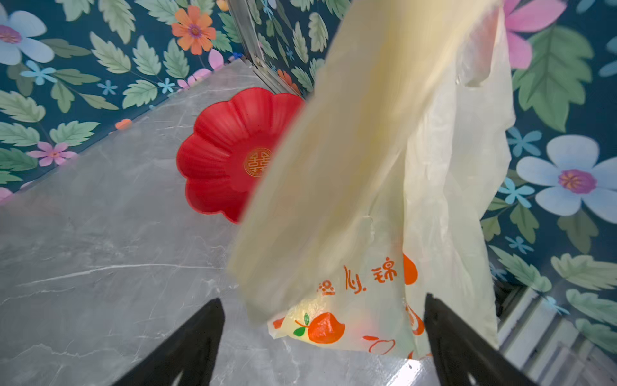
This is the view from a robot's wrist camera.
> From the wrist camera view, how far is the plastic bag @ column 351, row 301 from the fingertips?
16.5 cm
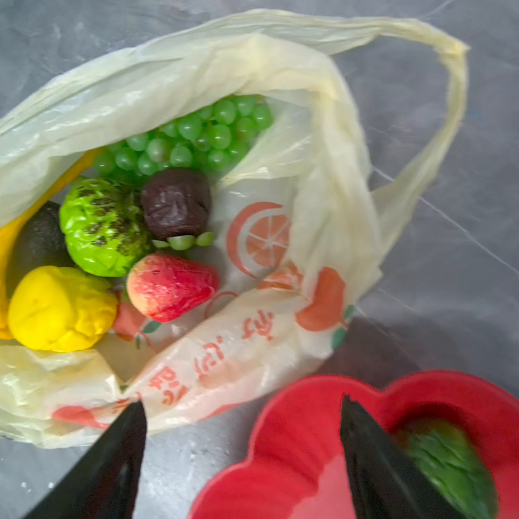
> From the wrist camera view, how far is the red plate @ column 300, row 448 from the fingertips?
13.5 cm
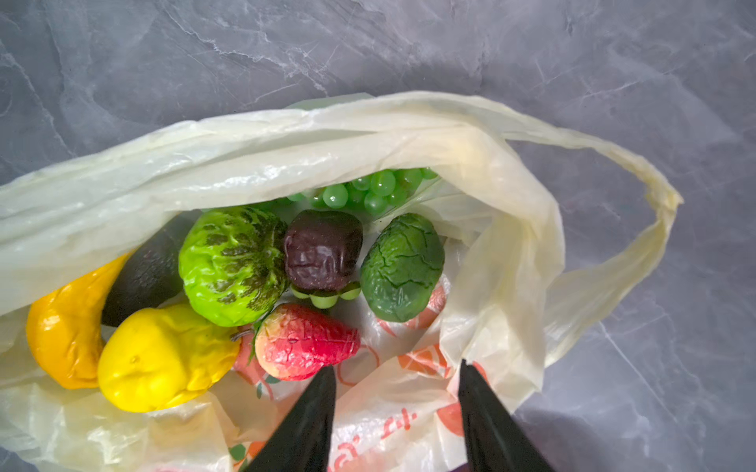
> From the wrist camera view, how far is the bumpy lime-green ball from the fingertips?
11.7 cm
